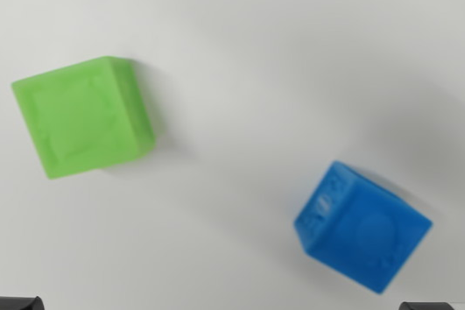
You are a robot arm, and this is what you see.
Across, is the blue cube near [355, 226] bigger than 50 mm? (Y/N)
Y
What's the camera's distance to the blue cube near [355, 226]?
Looks like 25.7 cm.
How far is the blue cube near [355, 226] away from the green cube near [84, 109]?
16.5 cm or so.
